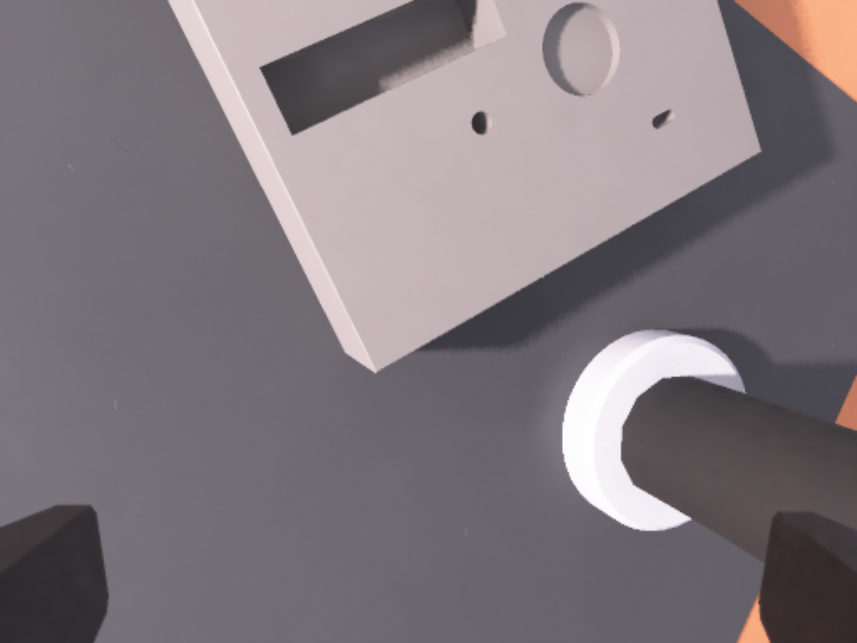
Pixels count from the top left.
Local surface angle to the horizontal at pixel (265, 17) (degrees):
0 degrees
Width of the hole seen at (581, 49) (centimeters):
3 centimetres
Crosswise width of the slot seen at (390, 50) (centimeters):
2 centimetres
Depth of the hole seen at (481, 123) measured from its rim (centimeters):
1 centimetre
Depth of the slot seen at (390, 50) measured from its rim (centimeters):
3 centimetres
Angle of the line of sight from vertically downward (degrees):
23 degrees
